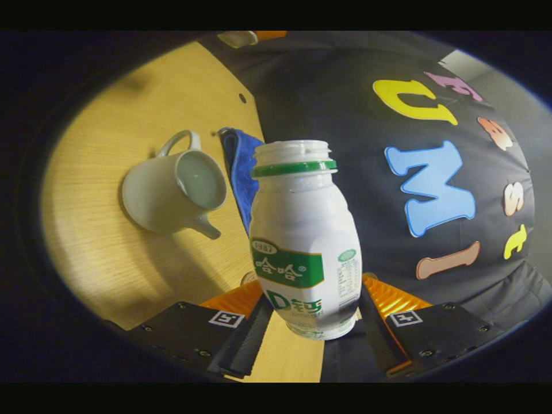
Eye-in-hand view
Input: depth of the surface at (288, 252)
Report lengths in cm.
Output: approximately 7.4 centimetres
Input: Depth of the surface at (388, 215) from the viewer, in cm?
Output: approximately 44.1 centimetres
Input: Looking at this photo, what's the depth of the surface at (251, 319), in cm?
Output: approximately 7.4 centimetres
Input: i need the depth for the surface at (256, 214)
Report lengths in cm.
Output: approximately 8.4 centimetres
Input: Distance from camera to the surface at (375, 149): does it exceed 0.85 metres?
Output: no
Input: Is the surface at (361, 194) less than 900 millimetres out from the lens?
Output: yes
